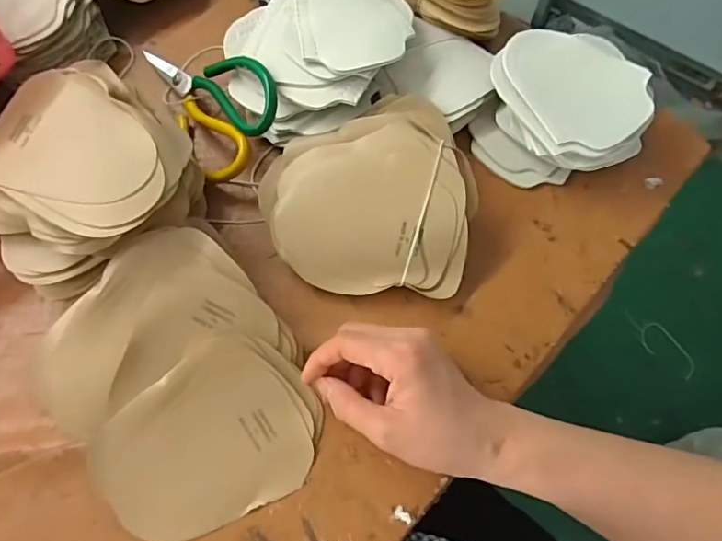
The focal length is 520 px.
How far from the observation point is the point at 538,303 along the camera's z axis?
1.359 ft

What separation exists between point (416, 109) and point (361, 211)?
104 millimetres

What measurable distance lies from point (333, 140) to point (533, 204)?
0.180 m

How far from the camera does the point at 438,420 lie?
325mm

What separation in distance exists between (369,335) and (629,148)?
0.269 meters

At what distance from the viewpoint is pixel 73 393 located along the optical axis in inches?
13.93

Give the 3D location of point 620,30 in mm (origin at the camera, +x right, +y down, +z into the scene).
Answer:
(629, -582, 1239)

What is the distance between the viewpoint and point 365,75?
1.372 feet

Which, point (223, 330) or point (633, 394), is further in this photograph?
point (633, 394)

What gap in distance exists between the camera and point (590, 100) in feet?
1.369

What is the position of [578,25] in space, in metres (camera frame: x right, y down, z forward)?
(0.563, -0.637, 1.321)

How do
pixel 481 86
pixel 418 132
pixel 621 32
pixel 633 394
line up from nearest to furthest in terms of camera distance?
pixel 418 132
pixel 481 86
pixel 633 394
pixel 621 32

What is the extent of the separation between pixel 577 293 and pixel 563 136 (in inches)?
4.93

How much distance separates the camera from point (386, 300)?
0.415m

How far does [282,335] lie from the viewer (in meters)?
0.381

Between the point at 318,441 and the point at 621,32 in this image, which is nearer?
the point at 318,441

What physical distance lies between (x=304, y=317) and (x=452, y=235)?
0.130 meters

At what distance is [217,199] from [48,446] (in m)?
0.222

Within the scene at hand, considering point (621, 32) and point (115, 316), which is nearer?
point (115, 316)

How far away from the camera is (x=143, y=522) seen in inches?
13.91

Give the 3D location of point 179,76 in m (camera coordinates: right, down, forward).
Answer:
(-0.170, -0.181, 0.469)

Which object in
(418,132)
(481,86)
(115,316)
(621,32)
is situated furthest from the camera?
(621,32)

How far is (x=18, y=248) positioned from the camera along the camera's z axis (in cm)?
38.9
